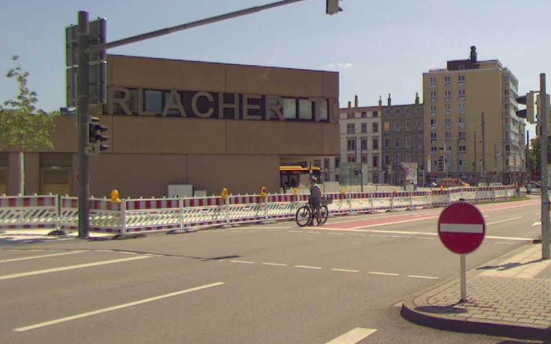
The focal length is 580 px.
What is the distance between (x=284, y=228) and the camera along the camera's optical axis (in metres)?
17.0

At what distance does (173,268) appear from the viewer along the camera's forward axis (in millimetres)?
9749

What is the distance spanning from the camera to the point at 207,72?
105ft

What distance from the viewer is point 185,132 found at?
31708mm

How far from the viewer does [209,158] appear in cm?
3197

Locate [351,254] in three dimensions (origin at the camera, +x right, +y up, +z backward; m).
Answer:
(1.43, -1.51, -11.00)

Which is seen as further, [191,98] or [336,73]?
[336,73]

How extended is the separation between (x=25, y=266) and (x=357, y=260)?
5.32 m

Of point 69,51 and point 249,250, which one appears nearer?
point 249,250

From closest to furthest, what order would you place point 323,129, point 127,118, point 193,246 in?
1. point 193,246
2. point 127,118
3. point 323,129

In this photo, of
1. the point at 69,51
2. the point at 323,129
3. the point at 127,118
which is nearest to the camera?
the point at 69,51

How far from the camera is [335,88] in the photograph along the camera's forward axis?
33819 mm

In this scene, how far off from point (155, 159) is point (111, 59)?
507 cm

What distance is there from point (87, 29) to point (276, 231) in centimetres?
790

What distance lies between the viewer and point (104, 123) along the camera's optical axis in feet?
101

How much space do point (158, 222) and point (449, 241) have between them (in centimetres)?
1352

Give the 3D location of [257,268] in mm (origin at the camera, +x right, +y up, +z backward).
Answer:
(-256, -1487, -9561)

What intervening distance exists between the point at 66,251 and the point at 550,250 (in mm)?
9439

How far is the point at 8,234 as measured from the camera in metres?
17.1

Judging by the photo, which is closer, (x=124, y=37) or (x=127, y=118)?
(x=124, y=37)

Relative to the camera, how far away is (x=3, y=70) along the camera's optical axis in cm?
2304

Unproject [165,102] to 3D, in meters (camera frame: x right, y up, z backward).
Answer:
(-5.37, 3.37, -31.55)

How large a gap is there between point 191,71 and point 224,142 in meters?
3.88
